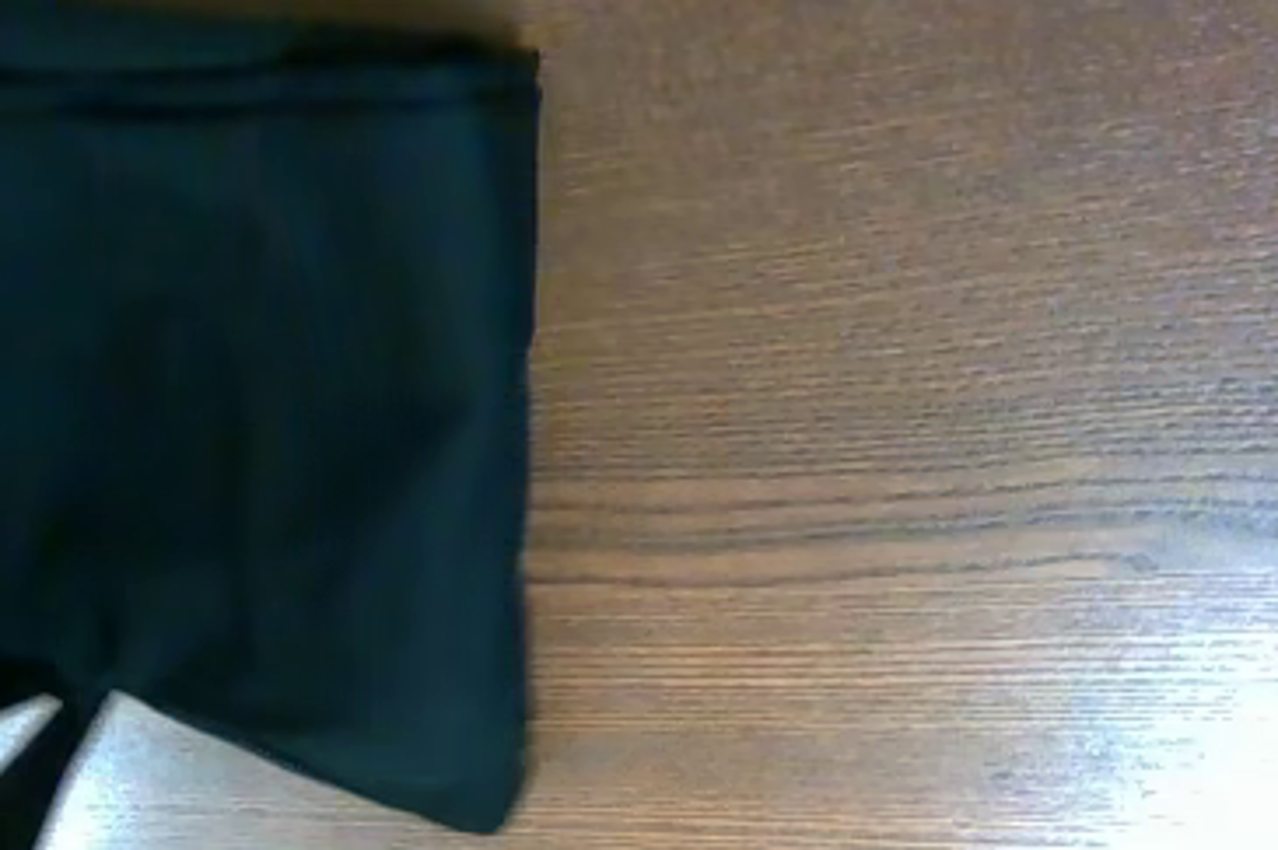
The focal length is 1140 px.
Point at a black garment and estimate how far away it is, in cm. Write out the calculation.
Location: (89, 257)
Edge pixels: (34, 689), (116, 12)
Size in pixels = sqrt((116 - 34)**2 + (689 - 12)**2) = 682 px
Real size ~ 18.3 cm
Distance = focal length * real size / size in pixels = 1140 * 18.3 / 682 = 30.6 cm
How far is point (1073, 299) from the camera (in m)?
0.246
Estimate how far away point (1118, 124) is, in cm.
23.3
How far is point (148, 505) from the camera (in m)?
0.324
